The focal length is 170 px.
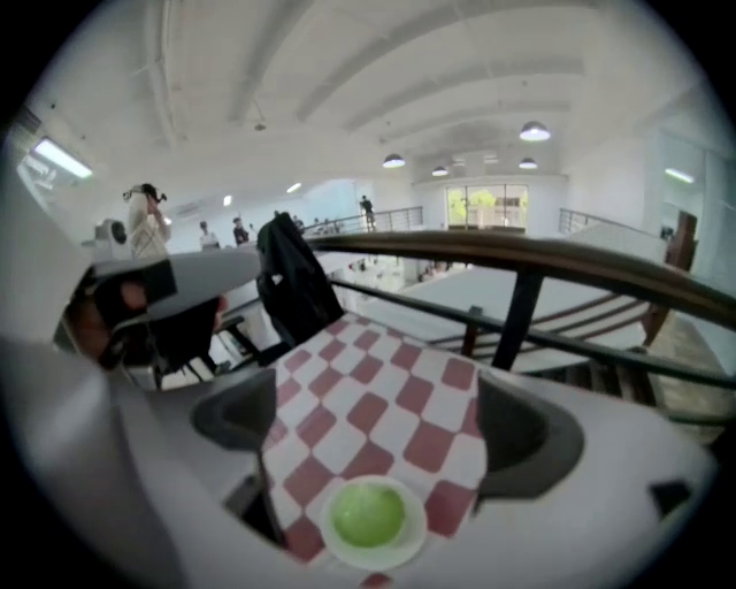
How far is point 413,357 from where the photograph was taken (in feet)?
1.419

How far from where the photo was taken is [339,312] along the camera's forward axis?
789mm

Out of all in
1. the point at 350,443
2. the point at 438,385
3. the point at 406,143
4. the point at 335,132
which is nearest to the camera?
the point at 350,443

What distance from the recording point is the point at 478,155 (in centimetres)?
425.1

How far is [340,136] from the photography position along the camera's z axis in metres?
3.738

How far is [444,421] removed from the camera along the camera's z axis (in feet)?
0.888

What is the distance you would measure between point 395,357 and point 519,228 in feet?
23.881

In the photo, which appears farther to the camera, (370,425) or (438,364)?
(438,364)

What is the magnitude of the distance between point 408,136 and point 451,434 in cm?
625.2

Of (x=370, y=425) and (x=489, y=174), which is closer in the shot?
(x=370, y=425)

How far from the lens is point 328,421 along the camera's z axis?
30.4 centimetres

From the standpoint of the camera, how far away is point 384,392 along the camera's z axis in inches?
13.91

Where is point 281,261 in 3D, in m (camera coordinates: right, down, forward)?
(-0.313, -0.094, 0.545)

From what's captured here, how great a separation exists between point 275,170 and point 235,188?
0.970m

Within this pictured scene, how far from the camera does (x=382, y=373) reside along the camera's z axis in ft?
1.322

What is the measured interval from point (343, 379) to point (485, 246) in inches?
17.86

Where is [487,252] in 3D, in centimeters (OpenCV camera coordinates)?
(24.5, -7.9, 32.9)
